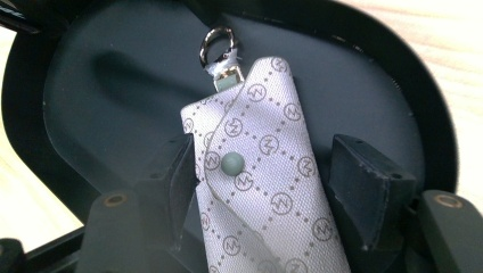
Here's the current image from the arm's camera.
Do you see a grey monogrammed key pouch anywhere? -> yes
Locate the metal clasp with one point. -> <217, 44>
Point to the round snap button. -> <232, 163>
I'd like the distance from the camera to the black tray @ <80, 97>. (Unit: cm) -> 20.1
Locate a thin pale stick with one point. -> not in frame
